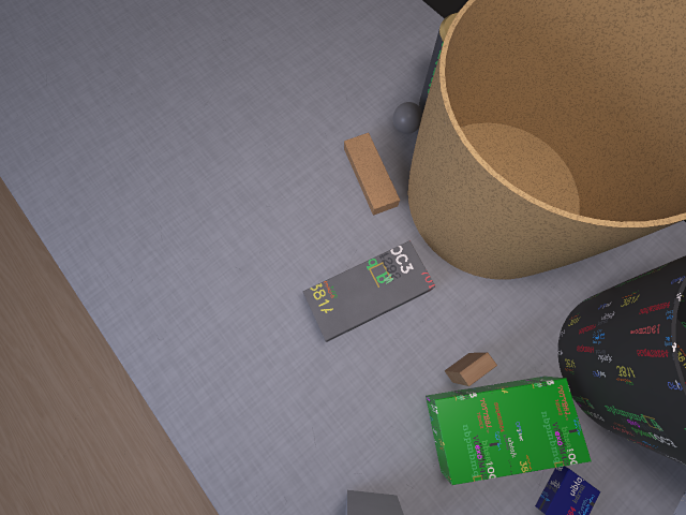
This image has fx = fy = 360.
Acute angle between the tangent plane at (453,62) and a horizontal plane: 89°
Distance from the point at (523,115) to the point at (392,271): 0.291m
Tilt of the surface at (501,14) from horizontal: 90°
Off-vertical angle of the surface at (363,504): 0°
